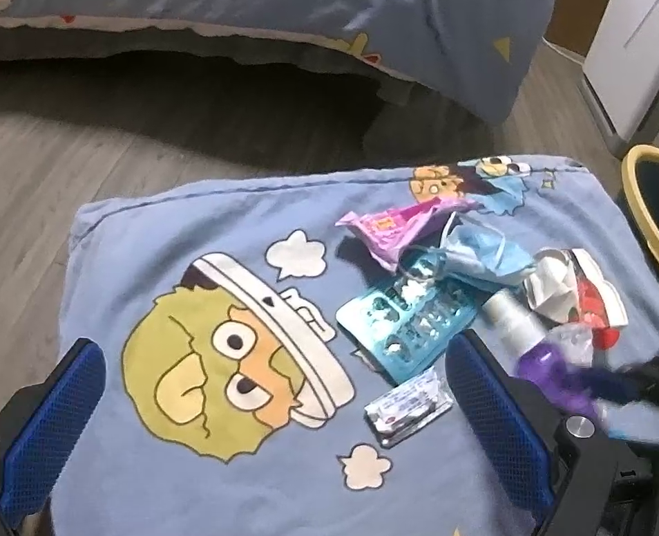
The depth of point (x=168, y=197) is 31.7 cm.
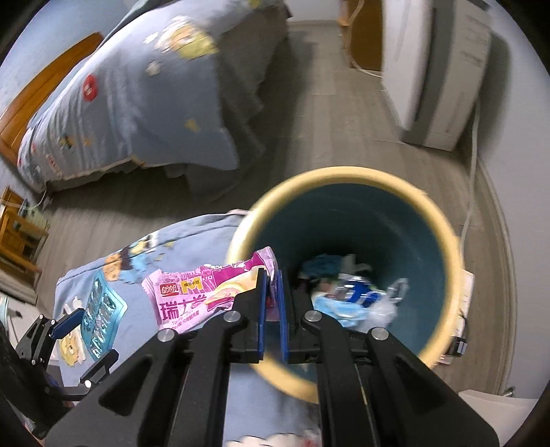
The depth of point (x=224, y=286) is 13.5 cm.
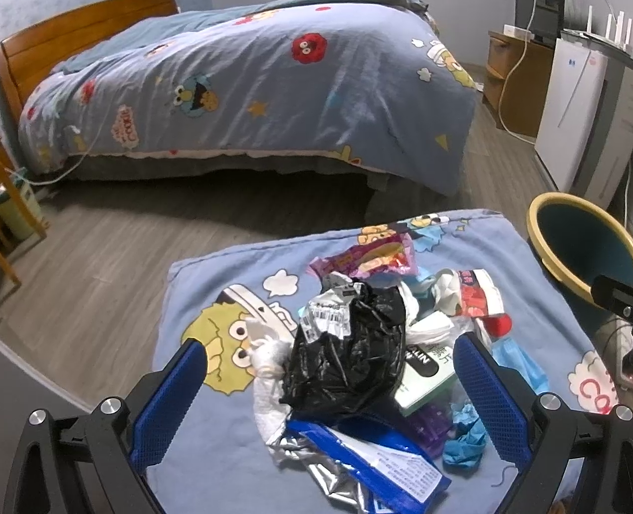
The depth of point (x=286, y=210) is 86.5 cm.
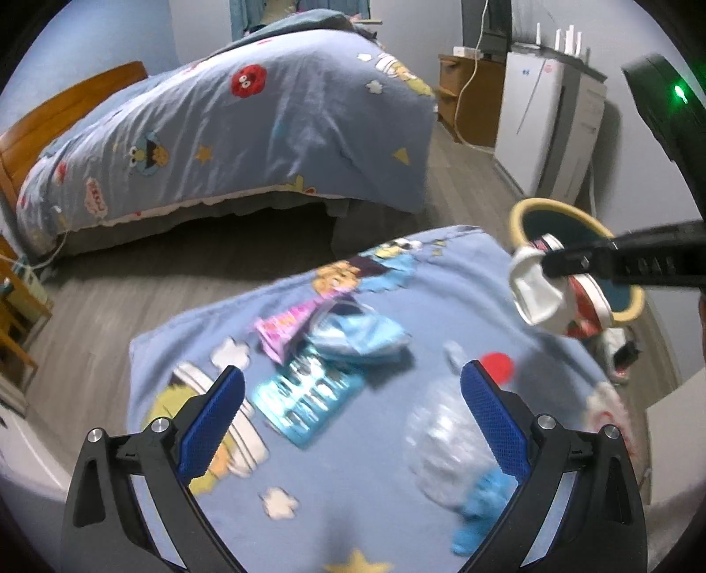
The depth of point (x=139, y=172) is 48.8 cm.
